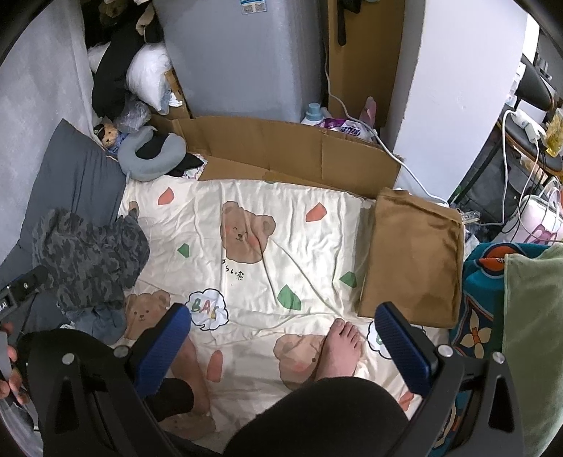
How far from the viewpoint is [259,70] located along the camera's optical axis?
52.9 cm

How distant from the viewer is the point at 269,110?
656mm

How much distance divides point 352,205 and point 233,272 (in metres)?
0.425

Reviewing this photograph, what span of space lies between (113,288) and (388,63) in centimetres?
120.1

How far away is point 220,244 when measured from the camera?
67.6cm

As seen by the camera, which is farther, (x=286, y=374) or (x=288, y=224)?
(x=288, y=224)

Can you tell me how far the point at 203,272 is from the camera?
634mm

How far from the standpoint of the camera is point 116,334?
50.8cm

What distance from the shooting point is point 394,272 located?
18.74 inches

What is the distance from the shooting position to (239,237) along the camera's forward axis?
2.233 ft

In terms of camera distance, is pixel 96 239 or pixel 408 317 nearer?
pixel 408 317

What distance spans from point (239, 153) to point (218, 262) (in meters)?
0.439

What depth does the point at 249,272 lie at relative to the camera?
0.623 metres

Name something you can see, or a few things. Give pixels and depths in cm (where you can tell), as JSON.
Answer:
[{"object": "folded tan garment", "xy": [412, 261], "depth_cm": 47.4}, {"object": "cream bear-print sheet", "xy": [252, 196], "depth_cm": 75.4}, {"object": "crumpled grey camouflage garment", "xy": [89, 261]}, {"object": "patterned blanket", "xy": [477, 301]}]

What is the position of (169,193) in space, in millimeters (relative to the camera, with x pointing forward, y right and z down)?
(746, -418, -133)

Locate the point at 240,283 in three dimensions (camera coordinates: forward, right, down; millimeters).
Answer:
(608, -116, 156)

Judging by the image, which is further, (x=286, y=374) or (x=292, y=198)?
(x=292, y=198)

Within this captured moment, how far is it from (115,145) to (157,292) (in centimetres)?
66.1
